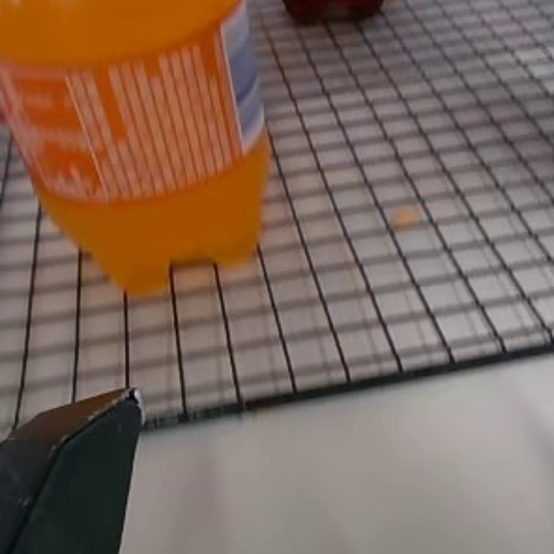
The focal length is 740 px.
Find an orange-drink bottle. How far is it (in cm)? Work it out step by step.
Pixel: (122, 113)
Edge pixels: (4, 118), (259, 79)
Apparent size = √((259 − 4)² + (118 − 79)²) = 258 px
True size ≈ 6.1 cm
Distance from the camera = focal length × true size / apparent size = 740 × 6.1 / 258 = 17.5 cm
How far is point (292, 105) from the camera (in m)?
0.279
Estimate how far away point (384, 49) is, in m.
0.308
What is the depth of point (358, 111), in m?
0.274
